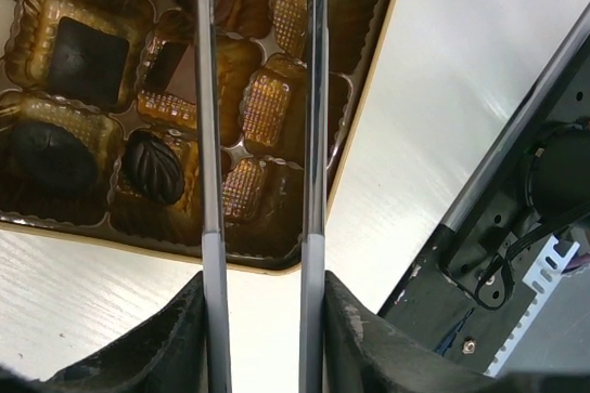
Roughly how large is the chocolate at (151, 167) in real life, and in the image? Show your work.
Actual size ≈ 3.3 cm
Opposite edges: (127, 143), (180, 196)
Size in pixels = √((180 - 127)² + (196 - 143)²) = 75 px
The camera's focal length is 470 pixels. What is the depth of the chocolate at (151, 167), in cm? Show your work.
Distance = focal length × actual size / size in pixels = 470 × 3.3 / 75 = 20.7 cm
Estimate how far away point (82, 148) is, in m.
0.186
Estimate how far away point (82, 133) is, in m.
0.184
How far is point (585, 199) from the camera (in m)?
0.270
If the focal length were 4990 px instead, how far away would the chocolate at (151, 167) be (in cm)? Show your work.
Distance = focal length × actual size / size in pixels = 4990 × 3.3 / 75 = 219.6 cm
